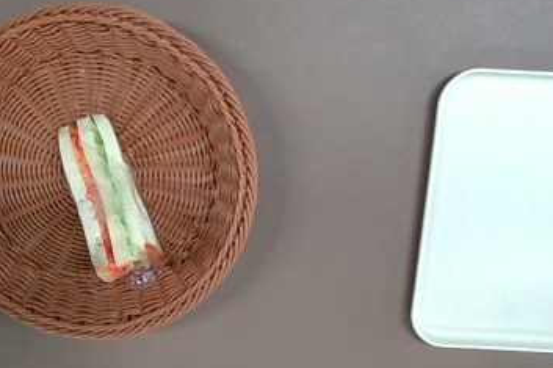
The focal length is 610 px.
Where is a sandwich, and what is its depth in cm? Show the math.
Pixel: (122, 241)
Opposite edges: (79, 211), (136, 191)
Span in the image = sqrt((136 - 79)**2 + (211 - 191)**2) = 60 px
Actual span ~ 4.9 cm
Distance = focal length * actual span / span in the image = 610 * 4.9 / 60 = 49.8 cm
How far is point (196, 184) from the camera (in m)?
0.560
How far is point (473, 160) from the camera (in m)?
0.556
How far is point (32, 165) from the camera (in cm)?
56.4
